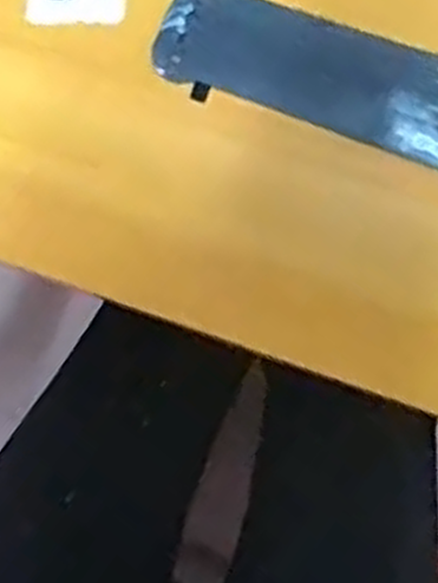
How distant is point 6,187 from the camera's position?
0.452 metres

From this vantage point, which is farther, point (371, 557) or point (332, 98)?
point (371, 557)

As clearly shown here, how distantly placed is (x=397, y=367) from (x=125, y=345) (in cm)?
18.2

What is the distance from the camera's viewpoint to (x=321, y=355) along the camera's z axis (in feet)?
1.443

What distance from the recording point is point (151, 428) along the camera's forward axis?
0.567 metres

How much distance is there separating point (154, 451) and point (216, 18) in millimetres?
257

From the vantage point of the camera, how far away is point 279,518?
1.858 feet

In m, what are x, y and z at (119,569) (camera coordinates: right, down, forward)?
(-0.057, 0.160, 0.564)

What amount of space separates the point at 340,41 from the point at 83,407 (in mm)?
256

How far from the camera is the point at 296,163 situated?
0.444 m

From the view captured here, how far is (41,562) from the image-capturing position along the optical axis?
0.556 meters

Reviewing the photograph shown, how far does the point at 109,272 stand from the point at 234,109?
3.93 inches

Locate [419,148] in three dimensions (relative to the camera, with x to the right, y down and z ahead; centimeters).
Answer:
(9.6, -6.9, 44.4)

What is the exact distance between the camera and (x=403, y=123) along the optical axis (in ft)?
1.466

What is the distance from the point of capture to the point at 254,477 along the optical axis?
0.571 metres

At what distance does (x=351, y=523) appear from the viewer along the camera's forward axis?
55.5cm

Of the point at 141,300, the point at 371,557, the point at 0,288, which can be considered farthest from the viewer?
the point at 0,288

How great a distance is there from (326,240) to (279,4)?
4.89 inches

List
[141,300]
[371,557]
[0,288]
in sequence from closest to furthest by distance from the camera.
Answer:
[141,300] < [371,557] < [0,288]

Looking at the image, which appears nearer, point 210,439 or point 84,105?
point 84,105

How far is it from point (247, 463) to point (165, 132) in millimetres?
218

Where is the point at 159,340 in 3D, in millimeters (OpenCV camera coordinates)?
(-35, 28, 562)

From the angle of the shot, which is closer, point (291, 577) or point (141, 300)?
point (141, 300)
